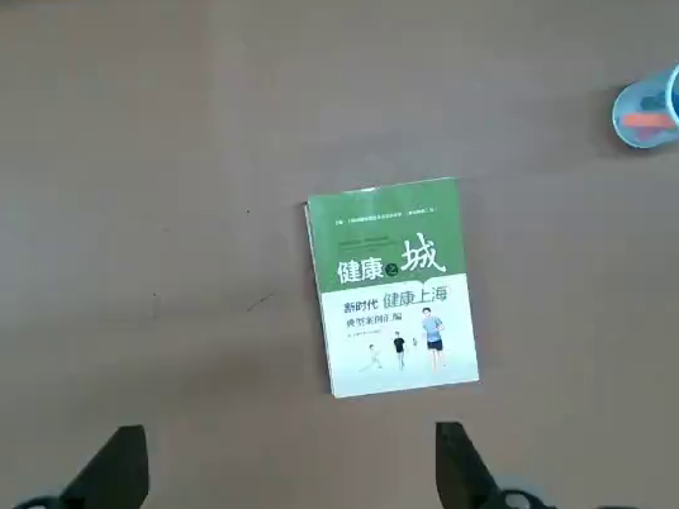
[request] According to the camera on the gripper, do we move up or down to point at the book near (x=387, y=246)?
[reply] up
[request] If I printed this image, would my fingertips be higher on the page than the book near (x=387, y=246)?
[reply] no
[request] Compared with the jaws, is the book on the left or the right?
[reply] right
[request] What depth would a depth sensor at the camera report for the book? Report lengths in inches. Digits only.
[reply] 22
